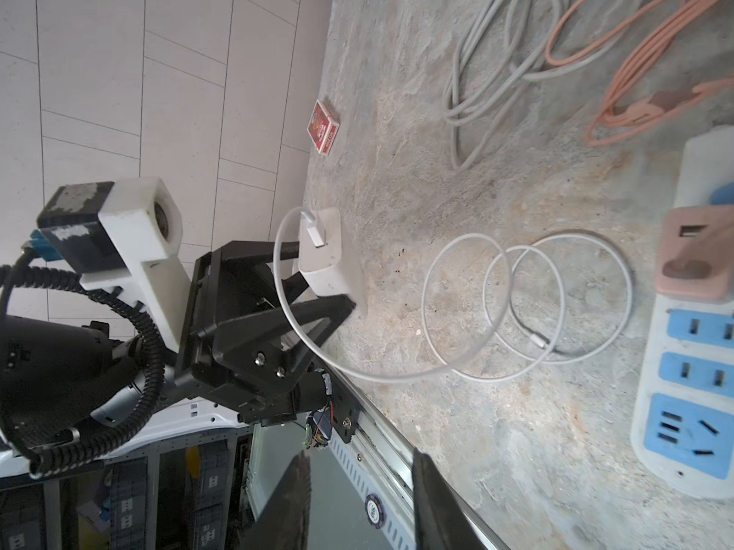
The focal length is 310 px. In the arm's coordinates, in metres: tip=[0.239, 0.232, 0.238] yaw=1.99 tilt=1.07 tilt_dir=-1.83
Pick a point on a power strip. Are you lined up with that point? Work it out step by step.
Power strip: at (720, 348)
Going straight down, the gripper lands at: (620, 390)
Offset right in the image ≈ 0.054 m
Offset up in the image ≈ 0.032 m
Image right, in the arm's axes = (cos(yaw), sin(yaw)) = (cos(1.99), sin(1.99)) = (-0.407, 0.913)
Image up, in the arm's axes = (-sin(yaw), cos(yaw)) = (-0.913, -0.407)
Move = offset right · image right + offset up · image up = 0.054 · (-0.407, 0.913) + 0.032 · (-0.913, -0.407) = (-0.051, 0.036) m
Goal = tip + move = (0.239, 0.232) + (-0.051, 0.036) = (0.188, 0.268) m
Distance to move = √((-0.051)² + 0.036²) = 0.062 m
Lined up (within 0.02 m)? 0.062 ≥ 0.02, so no
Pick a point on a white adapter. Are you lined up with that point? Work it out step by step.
White adapter: at (331, 270)
Going straight down, the gripper lands at: (620, 390)
Offset right in the image ≈ -0.074 m
Offset up in the image ≈ 0.071 m
Image right, in the arm's axes = (cos(yaw), sin(yaw)) = (cos(1.99), sin(1.99)) = (-0.407, 0.913)
Image up, in the arm's axes = (-sin(yaw), cos(yaw)) = (-0.913, -0.407)
Move = offset right · image right + offset up · image up = -0.074 · (-0.407, 0.913) + 0.071 · (-0.913, -0.407) = (-0.035, -0.096) m
Goal = tip + move = (0.239, 0.232) + (-0.035, -0.096) = (0.204, 0.136) m
Distance to move = √((-0.035)² + (-0.096)²) = 0.102 m
Lined up (within 0.02 m)? 0.102 ≥ 0.02, so no
